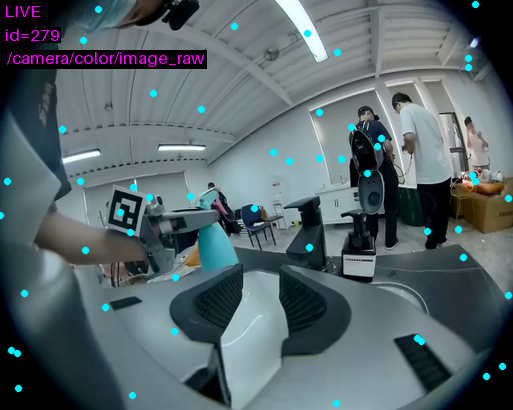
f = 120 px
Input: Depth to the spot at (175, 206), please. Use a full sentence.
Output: From where the picture was taken, the spot at (175, 206) is about 3.78 meters away.
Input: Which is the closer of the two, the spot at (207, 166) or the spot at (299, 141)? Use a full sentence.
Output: Comparing the spot at (207, 166) with the spot at (299, 141), the nearer to the camera is the spot at (299, 141).
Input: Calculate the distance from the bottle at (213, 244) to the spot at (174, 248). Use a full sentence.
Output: The distance from the bottle at (213, 244) to the spot at (174, 248) is 0.08 meters.
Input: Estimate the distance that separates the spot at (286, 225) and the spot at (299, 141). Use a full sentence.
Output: The spot at (286, 225) and the spot at (299, 141) are 1.94 meters apart.
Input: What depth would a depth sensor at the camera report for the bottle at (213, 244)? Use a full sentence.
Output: Along the camera's viewing axis, the bottle at (213, 244) is 0.21 meters out.
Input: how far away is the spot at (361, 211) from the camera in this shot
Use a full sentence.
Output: The camera sees the spot at (361, 211) at a depth of 0.20 meters.
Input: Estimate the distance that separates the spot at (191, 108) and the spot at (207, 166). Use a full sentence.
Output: From the spot at (191, 108) to the spot at (207, 166) it is 2.95 meters.
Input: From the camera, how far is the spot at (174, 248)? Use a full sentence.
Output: In camera coordinates, the spot at (174, 248) has a depth of 0.19 meters.
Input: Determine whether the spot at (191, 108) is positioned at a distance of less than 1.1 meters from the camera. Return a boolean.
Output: false
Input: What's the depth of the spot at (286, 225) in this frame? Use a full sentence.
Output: Looking through the camera, the spot at (286, 225) is about 2.62 meters away.
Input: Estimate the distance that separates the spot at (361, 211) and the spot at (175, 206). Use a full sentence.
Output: The segment joining the spot at (361, 211) and the spot at (175, 206) has a length of 4.74 meters.
